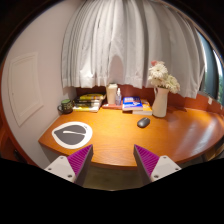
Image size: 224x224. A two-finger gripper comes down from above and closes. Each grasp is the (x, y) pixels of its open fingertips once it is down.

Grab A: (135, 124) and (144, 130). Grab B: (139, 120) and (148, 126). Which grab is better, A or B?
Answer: B

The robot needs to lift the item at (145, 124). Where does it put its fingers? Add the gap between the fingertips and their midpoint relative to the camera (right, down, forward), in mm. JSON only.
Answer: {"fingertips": [[136, 122], [148, 127]], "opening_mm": 84, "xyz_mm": [182, 79, 507]}

